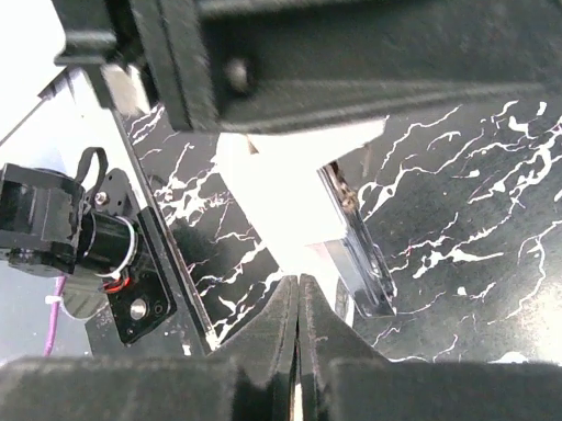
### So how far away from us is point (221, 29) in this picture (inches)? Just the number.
3.0

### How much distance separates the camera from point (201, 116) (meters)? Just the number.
0.081

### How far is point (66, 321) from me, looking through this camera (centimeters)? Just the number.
48.6

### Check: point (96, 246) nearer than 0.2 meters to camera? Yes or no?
no

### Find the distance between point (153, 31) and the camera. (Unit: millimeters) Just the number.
71

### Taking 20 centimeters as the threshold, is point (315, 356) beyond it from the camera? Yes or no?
no

